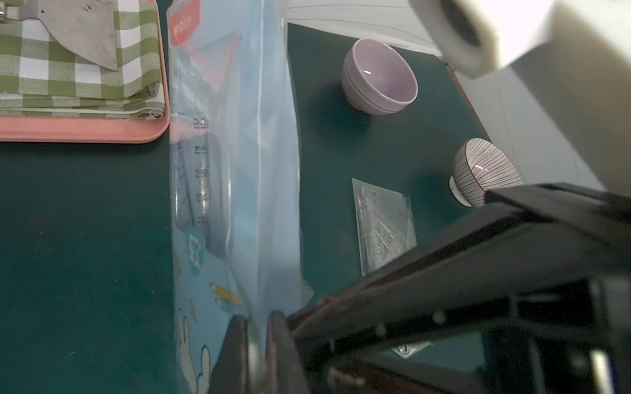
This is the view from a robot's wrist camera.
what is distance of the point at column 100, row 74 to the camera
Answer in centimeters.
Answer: roughly 30.9 cm
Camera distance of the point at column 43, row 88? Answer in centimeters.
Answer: roughly 27.2 cm
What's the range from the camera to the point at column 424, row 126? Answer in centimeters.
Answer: roughly 60.3 cm
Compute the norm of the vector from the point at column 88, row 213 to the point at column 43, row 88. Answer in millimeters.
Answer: roughly 125 mm
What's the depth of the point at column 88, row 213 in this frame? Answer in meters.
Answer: roughly 0.270 m
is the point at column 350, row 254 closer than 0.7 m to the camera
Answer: yes
